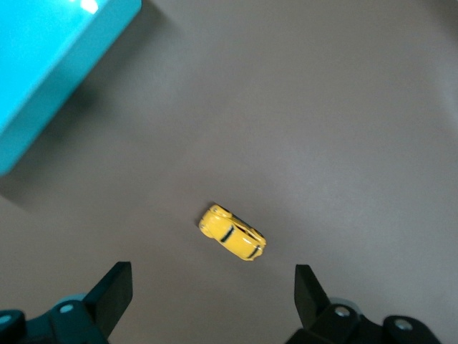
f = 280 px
how to center the jaws on the teal bin at pixel (53, 39)? left or right, up or down, how much
=> Left: 217 millimeters and up: 217 millimeters
Give the depth of the teal bin at pixel (53, 39) relative to the camera.
=> 351 millimeters
Depth of the yellow beetle car at pixel (220, 225) from the viewer?
=> 401 millimeters
